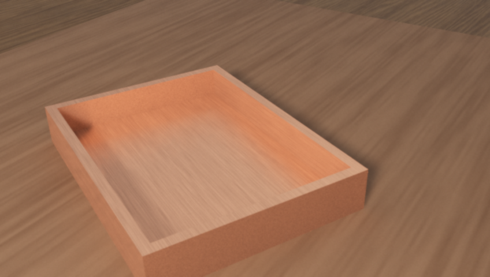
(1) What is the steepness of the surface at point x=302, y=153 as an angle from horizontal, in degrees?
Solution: 90°
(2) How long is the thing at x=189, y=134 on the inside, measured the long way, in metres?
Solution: 0.140 m
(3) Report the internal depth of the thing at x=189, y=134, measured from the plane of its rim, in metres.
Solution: 0.018 m
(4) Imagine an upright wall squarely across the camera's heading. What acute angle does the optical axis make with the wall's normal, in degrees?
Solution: 30°
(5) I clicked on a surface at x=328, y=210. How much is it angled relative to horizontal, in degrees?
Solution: 90°
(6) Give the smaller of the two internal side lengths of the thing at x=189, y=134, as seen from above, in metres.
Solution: 0.104 m
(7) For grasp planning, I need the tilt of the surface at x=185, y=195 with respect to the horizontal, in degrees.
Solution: 0°
